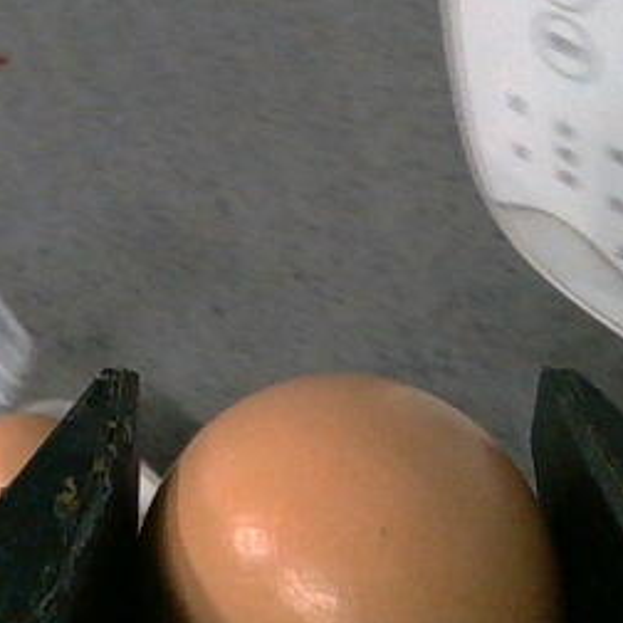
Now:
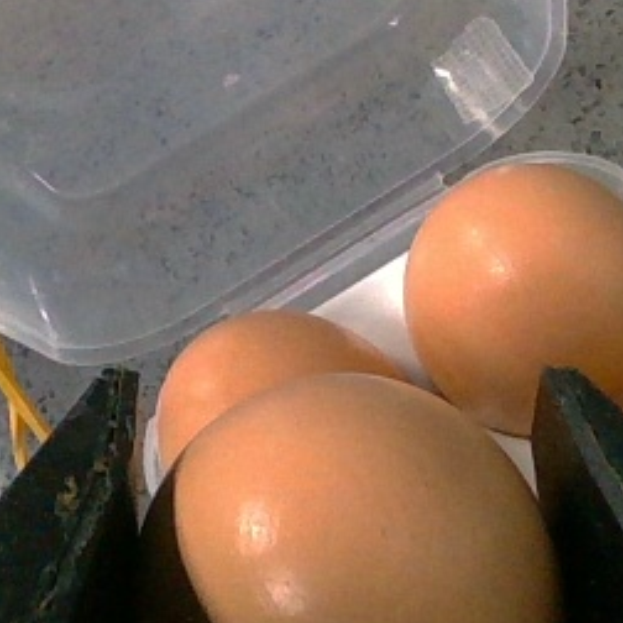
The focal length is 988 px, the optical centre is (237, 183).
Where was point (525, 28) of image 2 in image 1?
[9, 332]
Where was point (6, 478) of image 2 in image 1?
out of view
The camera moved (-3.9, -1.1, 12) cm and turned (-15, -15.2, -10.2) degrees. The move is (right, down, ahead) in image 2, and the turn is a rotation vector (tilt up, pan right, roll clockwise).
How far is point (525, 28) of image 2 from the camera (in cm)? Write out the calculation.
Match in image 1: (9, 332)
Lens distortion: small
Corrected for the turn = (9, 332) rotated by (15, 15.2, 10.2) degrees = (276, 53)
Shift in x = 276 - 525 = -249 px
Pixels from centre = 276 - 237 = 39 px
Depth = (focal length × move right - pixels from centre × move ahead) / shift = (988 × (-3.9) - 39 × 12) / (-249) = (-3853.2 - 468) / (-249) = -4321.2 / (-249) = 17.4 cm
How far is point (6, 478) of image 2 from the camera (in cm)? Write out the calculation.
Match in image 1: out of view, so can't triangulate
Depth by eye ≈ 23.2 cm
